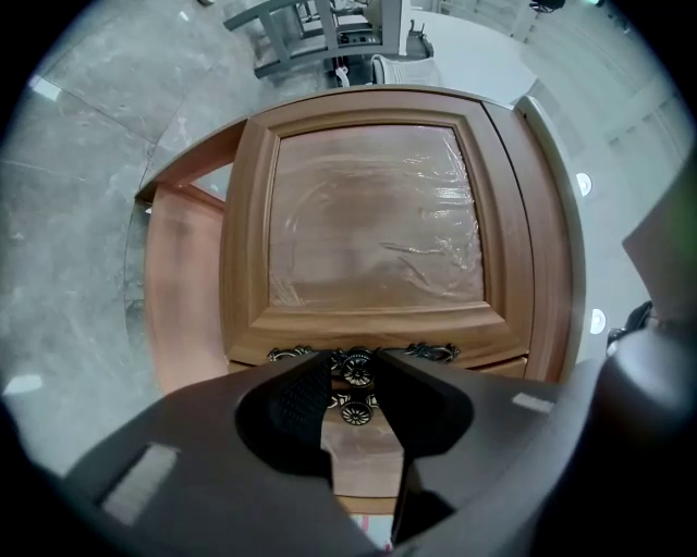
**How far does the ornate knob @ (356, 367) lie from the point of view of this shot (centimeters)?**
9.7 cm

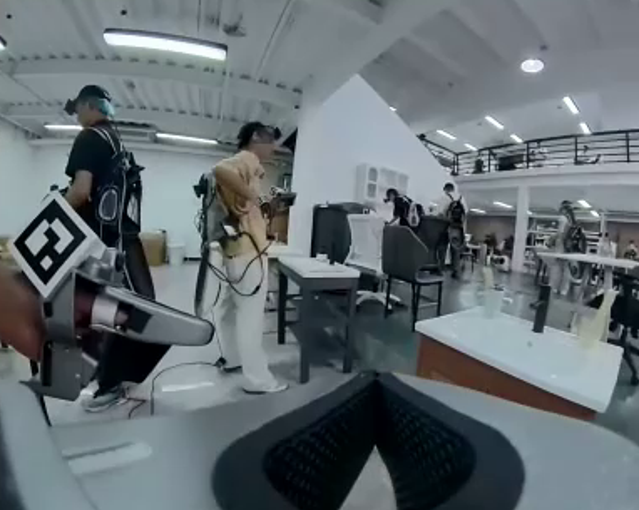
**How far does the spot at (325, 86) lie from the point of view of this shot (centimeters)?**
251.4 cm

